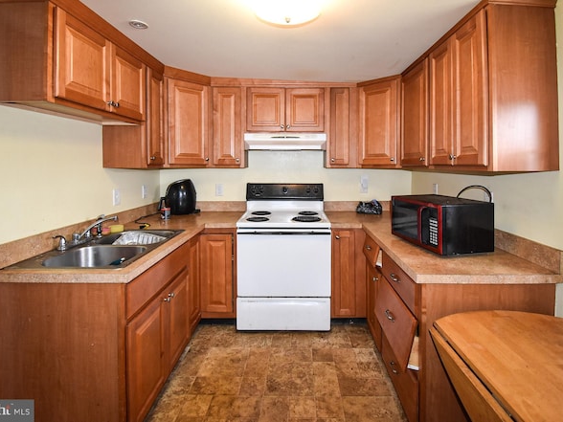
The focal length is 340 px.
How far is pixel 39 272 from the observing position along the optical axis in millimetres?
1496

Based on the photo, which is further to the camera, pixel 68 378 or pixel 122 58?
pixel 122 58

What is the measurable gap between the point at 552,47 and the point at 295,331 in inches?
98.4

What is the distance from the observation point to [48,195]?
1.87m

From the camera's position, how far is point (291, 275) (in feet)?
9.39

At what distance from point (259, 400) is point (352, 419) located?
545 millimetres

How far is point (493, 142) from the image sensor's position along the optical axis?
1675 mm

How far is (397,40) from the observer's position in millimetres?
2219

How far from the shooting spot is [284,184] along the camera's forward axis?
11.5 feet

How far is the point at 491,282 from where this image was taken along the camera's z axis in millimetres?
1566

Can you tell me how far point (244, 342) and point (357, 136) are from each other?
2.08 meters

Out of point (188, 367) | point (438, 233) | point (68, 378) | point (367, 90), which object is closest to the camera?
point (68, 378)

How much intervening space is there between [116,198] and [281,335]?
5.70 feet

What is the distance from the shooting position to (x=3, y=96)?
149cm

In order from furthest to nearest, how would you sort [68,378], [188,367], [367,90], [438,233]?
1. [367,90]
2. [188,367]
3. [438,233]
4. [68,378]

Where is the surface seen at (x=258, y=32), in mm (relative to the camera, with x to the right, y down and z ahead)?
(-138, -1093, 2083)

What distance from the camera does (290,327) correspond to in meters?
2.88

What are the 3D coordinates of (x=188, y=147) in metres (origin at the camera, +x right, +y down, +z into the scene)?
(-0.82, -0.56, 2.99)

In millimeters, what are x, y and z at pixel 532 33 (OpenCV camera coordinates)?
(1202, -848, 1671)

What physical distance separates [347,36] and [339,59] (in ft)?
1.37

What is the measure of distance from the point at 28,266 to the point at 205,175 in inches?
82.4

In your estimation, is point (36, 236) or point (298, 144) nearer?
point (36, 236)
